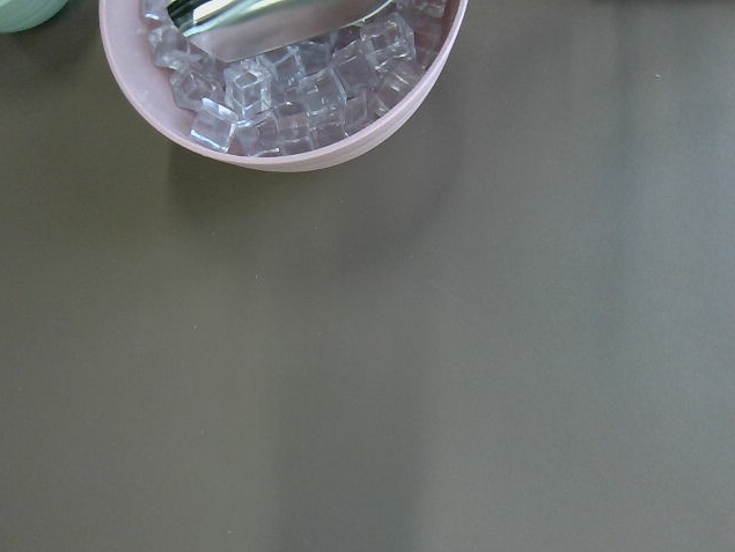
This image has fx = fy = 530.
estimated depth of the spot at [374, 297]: 347 mm
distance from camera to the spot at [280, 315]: 355 mm
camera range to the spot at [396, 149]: 355 mm
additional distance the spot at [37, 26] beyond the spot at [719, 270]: 88 mm
